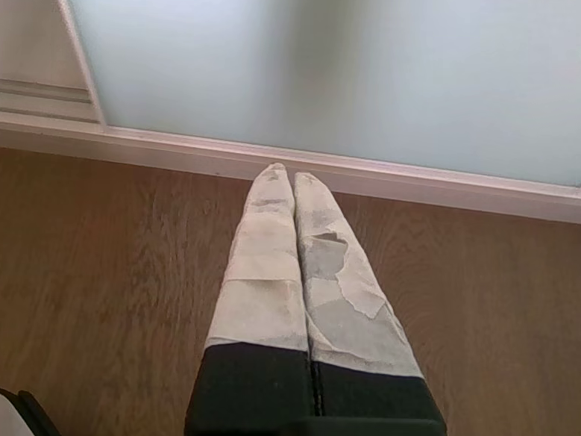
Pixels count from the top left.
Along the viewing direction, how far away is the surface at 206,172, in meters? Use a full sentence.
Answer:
The distance between the lens and the surface at 206,172 is 0.873 m.
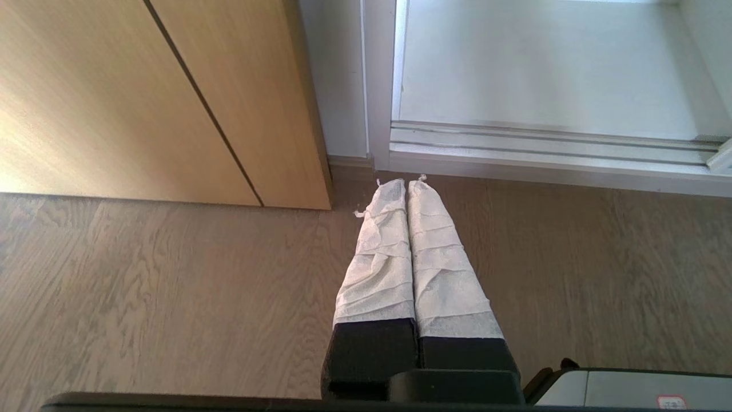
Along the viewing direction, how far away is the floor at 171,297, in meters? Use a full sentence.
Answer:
The distance between the lens and the floor at 171,297 is 0.771 m.
